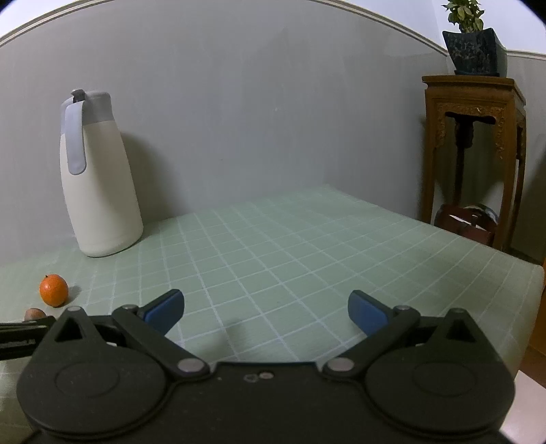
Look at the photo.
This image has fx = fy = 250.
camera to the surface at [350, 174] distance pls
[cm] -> 64.9 cm
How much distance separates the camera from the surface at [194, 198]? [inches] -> 20.1 in
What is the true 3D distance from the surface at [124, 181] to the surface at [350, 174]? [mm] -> 548 mm
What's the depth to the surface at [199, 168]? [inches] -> 19.5 in
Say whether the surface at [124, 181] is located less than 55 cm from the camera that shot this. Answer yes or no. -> yes
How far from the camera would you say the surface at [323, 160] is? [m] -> 0.604 m
